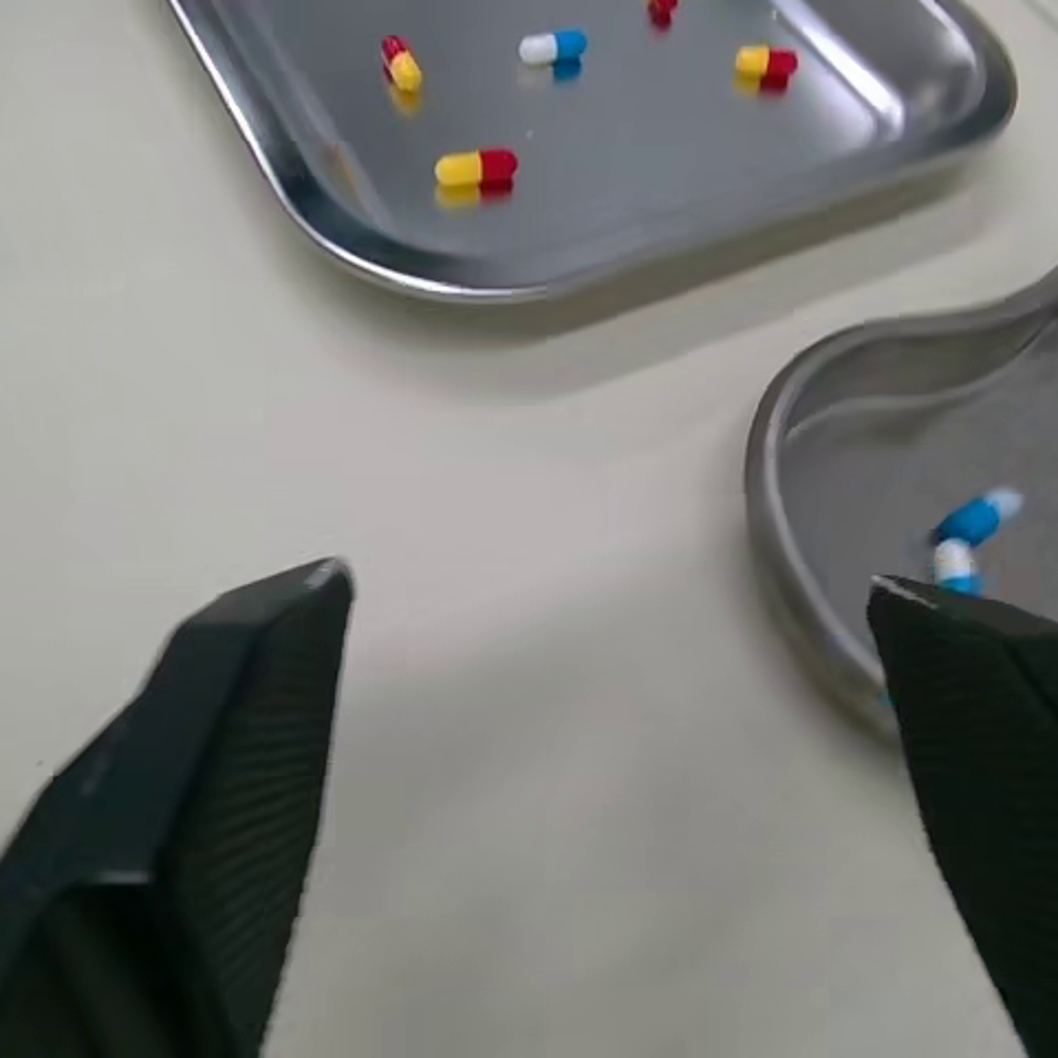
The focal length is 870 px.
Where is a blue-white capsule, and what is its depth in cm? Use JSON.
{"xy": [538, 49], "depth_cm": 24.8}
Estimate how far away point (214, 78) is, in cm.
19.9
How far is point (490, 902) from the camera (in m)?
0.127
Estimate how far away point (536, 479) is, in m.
0.186
